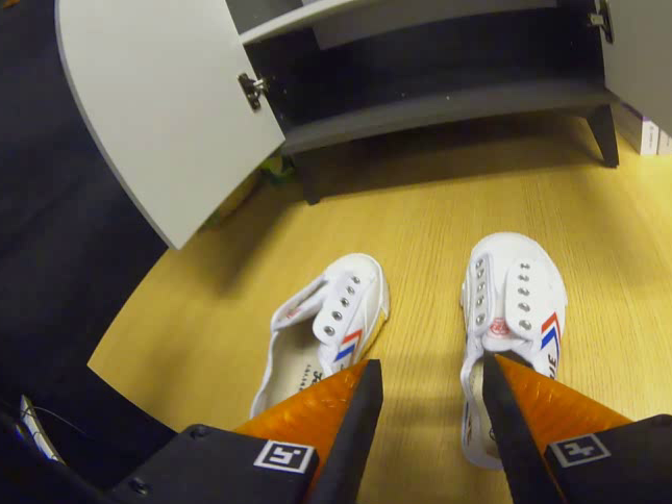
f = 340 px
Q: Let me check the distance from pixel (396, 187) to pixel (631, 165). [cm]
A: 37.0
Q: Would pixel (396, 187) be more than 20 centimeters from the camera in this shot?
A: Yep.
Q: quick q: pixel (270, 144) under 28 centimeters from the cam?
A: Nope.
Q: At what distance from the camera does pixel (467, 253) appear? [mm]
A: 353
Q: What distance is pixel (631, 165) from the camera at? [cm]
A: 31.5
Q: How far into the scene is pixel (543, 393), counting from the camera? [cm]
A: 10.0
